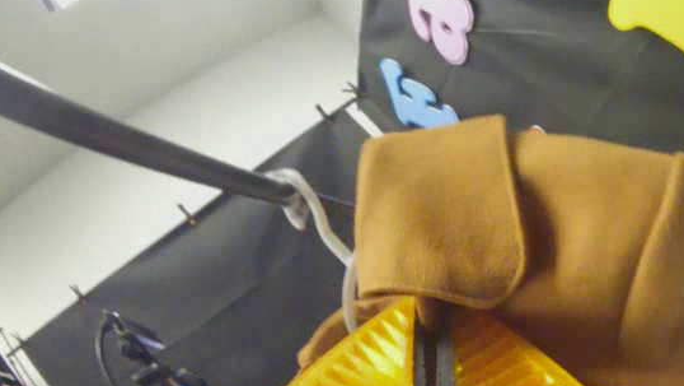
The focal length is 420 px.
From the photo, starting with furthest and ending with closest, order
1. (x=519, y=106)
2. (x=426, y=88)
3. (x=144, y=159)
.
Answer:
(x=426, y=88) → (x=519, y=106) → (x=144, y=159)

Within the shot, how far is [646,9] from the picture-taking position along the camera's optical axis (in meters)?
0.426

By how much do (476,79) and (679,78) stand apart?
0.511 m

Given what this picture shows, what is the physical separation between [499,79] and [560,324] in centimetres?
84.1

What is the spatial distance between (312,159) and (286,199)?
3.800ft

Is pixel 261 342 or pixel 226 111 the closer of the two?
pixel 261 342

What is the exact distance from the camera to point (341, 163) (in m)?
1.390

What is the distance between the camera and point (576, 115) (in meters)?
0.685

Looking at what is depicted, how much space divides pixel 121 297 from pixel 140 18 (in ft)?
5.021

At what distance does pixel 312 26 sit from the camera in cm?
245.7

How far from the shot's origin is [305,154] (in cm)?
142.9

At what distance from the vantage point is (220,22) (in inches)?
83.76

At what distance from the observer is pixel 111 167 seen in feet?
6.285

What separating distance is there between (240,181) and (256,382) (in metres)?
1.369

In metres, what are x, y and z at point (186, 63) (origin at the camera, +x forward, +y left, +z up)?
(2.232, 0.975, 0.829)

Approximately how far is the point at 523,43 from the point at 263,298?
120.0 cm

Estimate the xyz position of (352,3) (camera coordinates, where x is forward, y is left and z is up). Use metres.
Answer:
(1.932, -0.021, 1.114)

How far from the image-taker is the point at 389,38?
112.2 cm

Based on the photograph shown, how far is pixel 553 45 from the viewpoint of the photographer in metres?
0.639

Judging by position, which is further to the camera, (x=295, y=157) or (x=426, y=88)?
(x=295, y=157)

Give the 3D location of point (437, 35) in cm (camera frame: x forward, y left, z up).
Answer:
(93.0, -23.2, 44.6)

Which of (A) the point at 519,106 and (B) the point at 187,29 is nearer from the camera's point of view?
(A) the point at 519,106

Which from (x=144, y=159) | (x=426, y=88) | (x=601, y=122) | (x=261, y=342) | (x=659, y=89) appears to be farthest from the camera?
(x=261, y=342)
